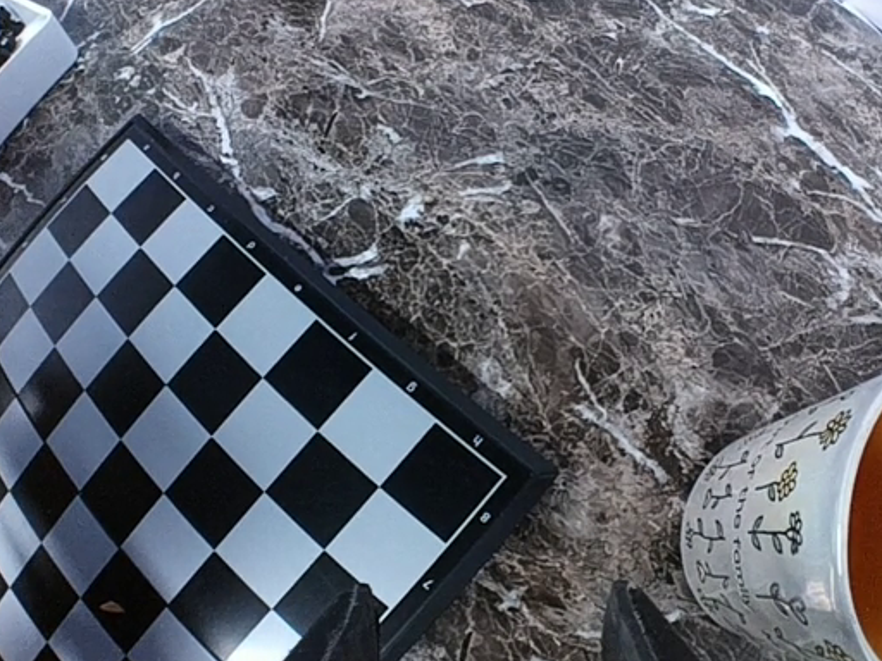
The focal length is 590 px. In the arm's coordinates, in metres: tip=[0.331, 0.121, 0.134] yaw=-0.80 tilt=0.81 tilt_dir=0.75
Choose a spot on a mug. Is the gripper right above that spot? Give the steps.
Mug: pixel (870, 534)
Spot straight below the gripper: (486, 572)
Error right in the image ≈ 0.135 m
Error up in the image ≈ 0.004 m
Image right, in the arm's axes = (cos(yaw), sin(yaw)) = (cos(-0.80), sin(-0.80)) = (0.697, -0.717)
Image up, in the arm's axes = (-sin(yaw), cos(yaw)) = (0.717, 0.697)
Move = error right × image right + error up × image up = 0.135 × (0.697, -0.717) + 0.004 × (0.717, 0.697) = (0.097, -0.094) m
Goal = tip + move = (0.331, 0.121) + (0.097, -0.094) = (0.428, 0.027) m
Length of the move = √(0.097² + (-0.094)²) = 0.135 m
Lined up (within 0.02 m)? 0.135 ≥ 0.02, so no
